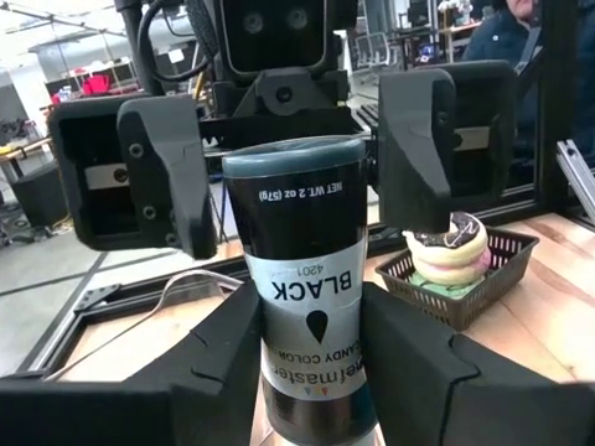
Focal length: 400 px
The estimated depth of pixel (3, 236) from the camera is 3.70 m.
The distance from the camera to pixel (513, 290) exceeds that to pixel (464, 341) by 0.40 m.
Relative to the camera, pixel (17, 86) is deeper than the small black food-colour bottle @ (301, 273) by 4.36 m.
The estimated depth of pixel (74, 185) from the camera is 0.16 m.
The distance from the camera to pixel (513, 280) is 0.46 m.
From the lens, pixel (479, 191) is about 0.18 m away.
